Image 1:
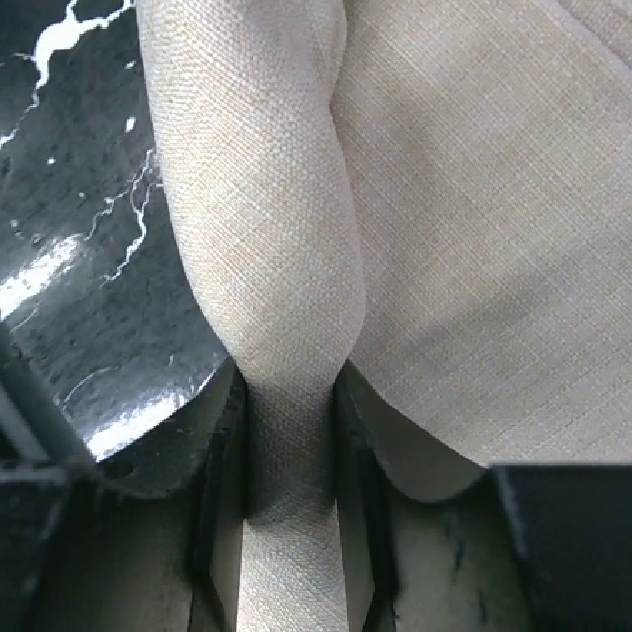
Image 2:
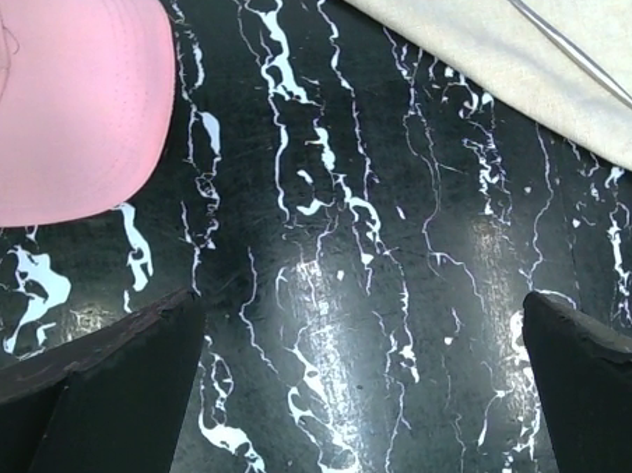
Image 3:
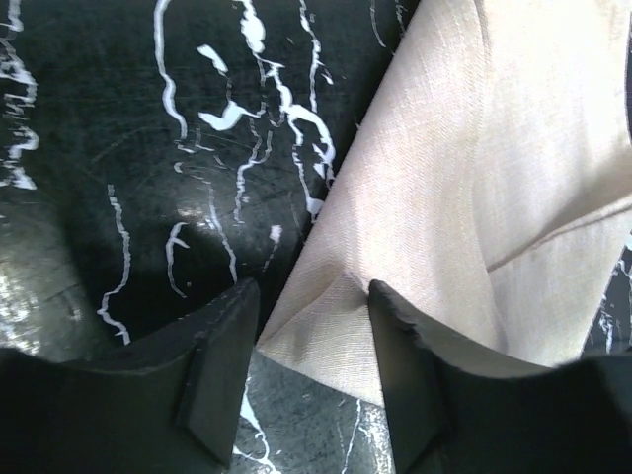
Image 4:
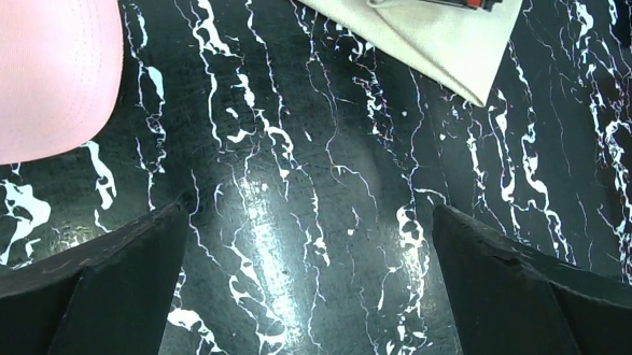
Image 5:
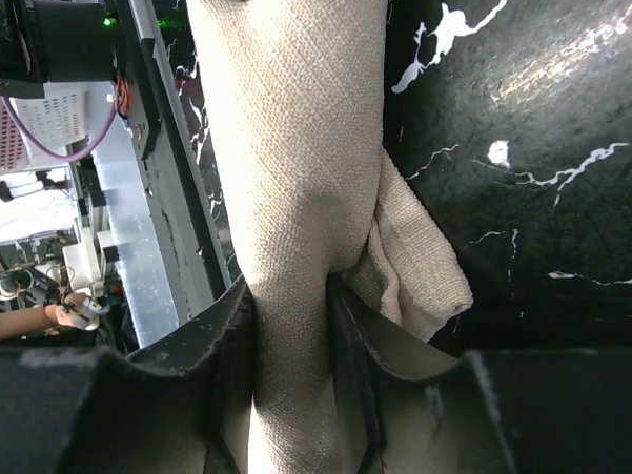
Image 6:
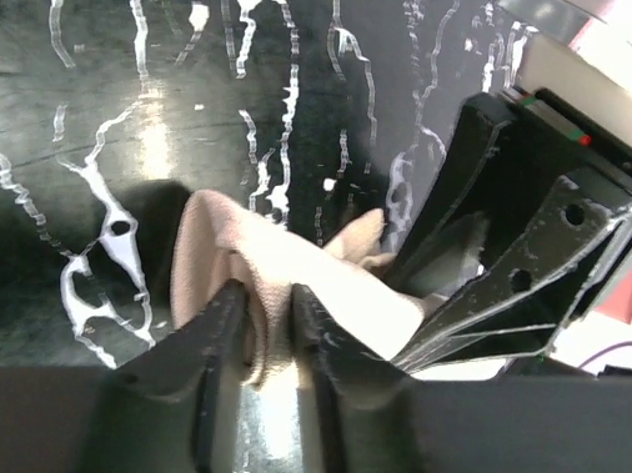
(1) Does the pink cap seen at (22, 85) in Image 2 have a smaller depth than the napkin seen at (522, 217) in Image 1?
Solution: no
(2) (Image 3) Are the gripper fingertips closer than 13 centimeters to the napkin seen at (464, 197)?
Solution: yes
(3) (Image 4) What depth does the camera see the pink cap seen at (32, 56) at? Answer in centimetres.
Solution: 26.2 centimeters
